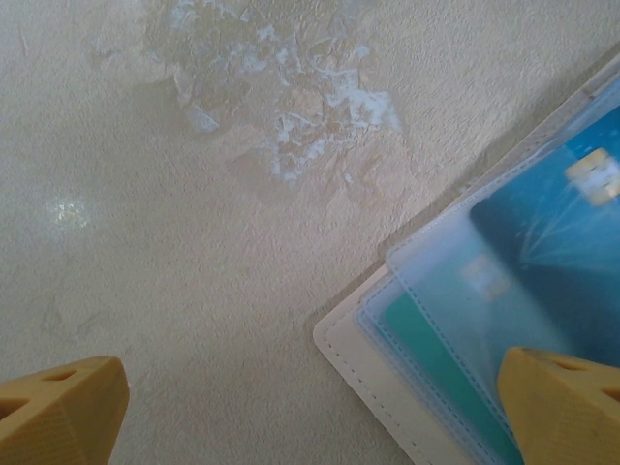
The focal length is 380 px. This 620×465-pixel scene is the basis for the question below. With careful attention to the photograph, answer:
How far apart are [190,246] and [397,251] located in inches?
2.53

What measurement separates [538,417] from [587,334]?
2.8cm

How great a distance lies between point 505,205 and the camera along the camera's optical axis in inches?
3.98

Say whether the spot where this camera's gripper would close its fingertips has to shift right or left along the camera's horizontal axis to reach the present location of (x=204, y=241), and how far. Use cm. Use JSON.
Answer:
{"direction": "left", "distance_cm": 3.3}

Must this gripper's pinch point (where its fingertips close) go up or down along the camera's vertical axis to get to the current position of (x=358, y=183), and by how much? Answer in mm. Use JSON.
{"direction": "up", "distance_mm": 48}

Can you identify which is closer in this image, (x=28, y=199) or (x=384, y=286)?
(x=384, y=286)

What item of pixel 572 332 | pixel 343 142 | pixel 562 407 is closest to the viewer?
pixel 562 407

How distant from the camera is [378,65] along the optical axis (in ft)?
0.379

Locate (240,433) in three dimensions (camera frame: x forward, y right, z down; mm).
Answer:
(112, -19, 61)

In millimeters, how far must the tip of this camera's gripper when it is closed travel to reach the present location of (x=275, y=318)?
23

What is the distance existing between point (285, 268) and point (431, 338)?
46 millimetres

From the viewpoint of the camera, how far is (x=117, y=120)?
0.422 feet

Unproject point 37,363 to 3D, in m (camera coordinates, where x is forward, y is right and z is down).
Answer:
(0.125, -0.090, 0.045)

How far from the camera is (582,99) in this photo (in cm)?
10.5

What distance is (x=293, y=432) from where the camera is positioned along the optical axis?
109mm

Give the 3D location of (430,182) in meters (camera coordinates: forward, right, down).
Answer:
(0.110, 0.036, -0.014)

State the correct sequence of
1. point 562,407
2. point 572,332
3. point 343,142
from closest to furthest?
1. point 562,407
2. point 572,332
3. point 343,142

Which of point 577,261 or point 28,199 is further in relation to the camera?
point 28,199

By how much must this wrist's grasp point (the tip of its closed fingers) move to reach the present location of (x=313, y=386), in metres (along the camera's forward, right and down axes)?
(0.016, 0.001, 0.011)

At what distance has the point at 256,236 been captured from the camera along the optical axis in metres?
0.117

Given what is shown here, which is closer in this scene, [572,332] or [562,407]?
[562,407]

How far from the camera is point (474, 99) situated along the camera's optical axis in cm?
11.0

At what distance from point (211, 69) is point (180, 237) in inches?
2.23

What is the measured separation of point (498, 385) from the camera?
9.6 cm

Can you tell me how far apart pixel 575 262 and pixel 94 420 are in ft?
0.393

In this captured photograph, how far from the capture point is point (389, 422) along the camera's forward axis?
0.343ft
